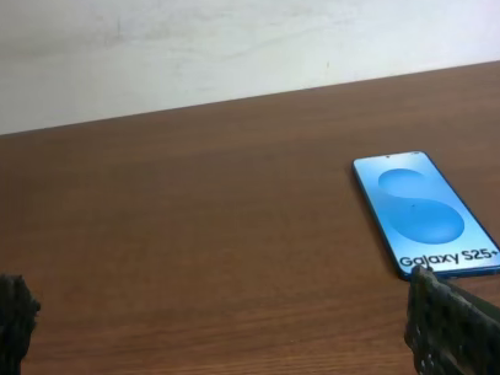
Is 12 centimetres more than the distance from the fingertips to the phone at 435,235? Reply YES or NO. NO.
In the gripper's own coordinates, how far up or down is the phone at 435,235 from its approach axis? 12.2 centimetres down.
